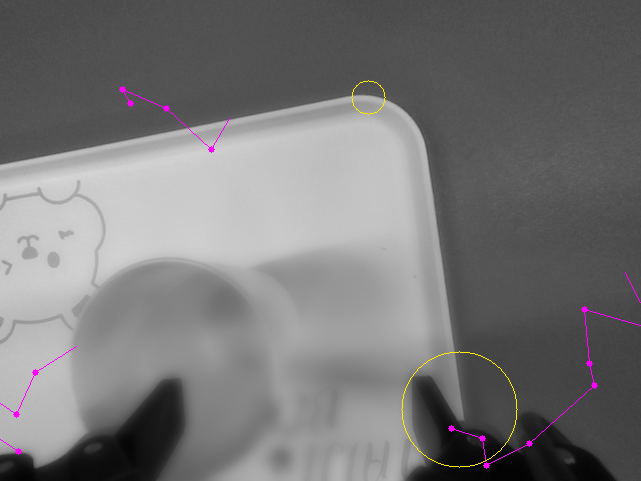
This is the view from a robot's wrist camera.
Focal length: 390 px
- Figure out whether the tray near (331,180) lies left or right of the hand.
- I'm going with right.
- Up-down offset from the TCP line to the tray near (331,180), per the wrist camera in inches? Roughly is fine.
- That's 3 inches up, gripper frame.
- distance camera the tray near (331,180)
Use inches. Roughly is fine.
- The tray near (331,180) sits about 8 inches away.
